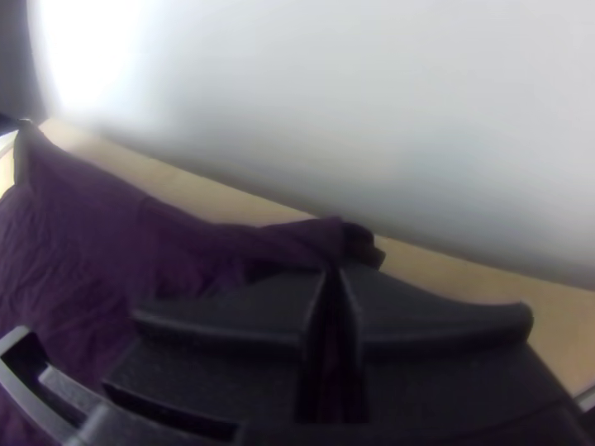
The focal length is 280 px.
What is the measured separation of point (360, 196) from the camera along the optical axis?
1.087 ft

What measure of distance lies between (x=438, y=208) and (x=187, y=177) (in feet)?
0.915

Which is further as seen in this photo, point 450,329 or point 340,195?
point 340,195

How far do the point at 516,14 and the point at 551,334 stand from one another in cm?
26.3

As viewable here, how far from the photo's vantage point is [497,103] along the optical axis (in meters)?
0.187

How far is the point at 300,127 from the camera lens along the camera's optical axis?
30.7cm

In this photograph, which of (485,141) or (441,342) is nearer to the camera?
(441,342)

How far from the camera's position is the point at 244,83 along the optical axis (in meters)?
0.302

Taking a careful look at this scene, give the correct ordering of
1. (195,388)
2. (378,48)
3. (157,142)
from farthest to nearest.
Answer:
(157,142) > (378,48) > (195,388)

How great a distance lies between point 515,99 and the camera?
17.6 cm

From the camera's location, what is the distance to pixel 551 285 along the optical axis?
0.171 metres

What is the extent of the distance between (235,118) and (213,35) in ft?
0.370

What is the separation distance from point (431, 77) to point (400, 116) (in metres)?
0.051

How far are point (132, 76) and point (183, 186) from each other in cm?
30.6

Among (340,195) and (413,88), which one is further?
(340,195)

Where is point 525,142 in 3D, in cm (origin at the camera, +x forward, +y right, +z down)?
(19.3, 21.2, -7.0)

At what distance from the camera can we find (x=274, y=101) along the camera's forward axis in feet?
0.984

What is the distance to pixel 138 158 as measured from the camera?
32.1 centimetres

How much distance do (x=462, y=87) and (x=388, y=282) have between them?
220mm

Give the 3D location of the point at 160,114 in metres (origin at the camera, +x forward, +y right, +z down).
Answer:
(0.417, -0.239, -0.174)

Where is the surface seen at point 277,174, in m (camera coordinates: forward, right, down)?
(0.373, -0.027, -0.063)

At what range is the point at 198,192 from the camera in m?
0.271

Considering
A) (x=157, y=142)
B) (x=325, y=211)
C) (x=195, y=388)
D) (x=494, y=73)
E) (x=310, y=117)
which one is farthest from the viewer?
(x=157, y=142)
